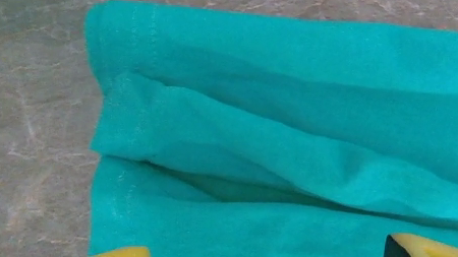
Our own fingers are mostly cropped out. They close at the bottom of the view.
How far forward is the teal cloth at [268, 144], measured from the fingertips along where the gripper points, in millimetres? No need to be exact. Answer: 56 mm.
